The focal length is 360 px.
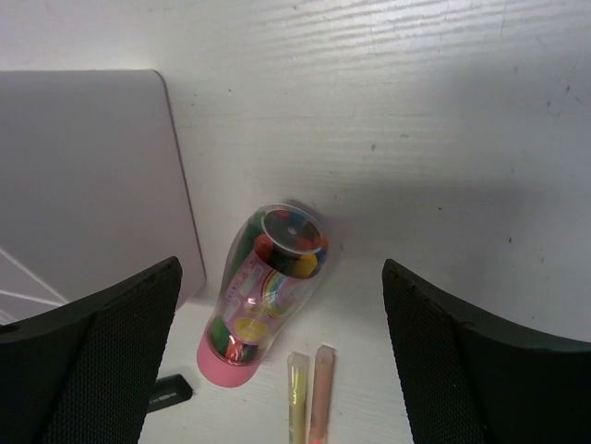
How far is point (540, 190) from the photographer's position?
0.15 m

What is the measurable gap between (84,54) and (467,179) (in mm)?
225

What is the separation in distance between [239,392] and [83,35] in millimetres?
269

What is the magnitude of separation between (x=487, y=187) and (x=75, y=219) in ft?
0.59

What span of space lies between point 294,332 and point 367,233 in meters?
0.09

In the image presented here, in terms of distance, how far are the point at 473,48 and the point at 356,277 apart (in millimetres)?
123

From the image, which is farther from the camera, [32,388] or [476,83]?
[476,83]

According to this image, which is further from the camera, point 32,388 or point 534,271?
point 534,271

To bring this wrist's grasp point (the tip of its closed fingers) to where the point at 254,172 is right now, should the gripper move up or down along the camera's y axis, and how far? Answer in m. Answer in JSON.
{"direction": "up", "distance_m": 0.047}

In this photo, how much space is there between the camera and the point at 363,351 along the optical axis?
0.740 feet

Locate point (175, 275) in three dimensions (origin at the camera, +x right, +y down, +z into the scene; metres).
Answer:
(-0.048, 0.019, 0.144)

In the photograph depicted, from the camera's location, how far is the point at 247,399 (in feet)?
0.95

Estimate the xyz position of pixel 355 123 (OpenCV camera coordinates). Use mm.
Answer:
(28, -49, 171)

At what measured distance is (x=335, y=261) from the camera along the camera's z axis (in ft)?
0.68

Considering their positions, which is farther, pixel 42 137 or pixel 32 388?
pixel 42 137

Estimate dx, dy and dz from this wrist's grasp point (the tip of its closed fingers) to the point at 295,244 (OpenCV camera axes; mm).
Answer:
(6, -8, 22)

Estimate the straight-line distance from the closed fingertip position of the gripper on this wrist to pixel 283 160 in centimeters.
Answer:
6.8

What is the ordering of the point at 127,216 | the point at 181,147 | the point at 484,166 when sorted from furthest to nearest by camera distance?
the point at 181,147 → the point at 127,216 → the point at 484,166

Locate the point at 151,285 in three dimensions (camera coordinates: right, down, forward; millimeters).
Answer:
(-48, 19, 119)

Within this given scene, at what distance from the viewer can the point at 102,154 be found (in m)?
0.17

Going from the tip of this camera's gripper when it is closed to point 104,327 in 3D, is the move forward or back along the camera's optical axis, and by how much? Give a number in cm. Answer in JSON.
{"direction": "back", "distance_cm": 5.9}

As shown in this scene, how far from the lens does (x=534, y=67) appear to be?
5.42 inches

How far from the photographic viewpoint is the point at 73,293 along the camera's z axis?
155 mm

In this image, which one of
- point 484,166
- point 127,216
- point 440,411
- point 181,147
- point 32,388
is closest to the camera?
point 32,388

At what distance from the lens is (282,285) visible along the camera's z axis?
17.2 centimetres

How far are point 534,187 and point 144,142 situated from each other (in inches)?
7.37

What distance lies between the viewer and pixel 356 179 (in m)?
0.18
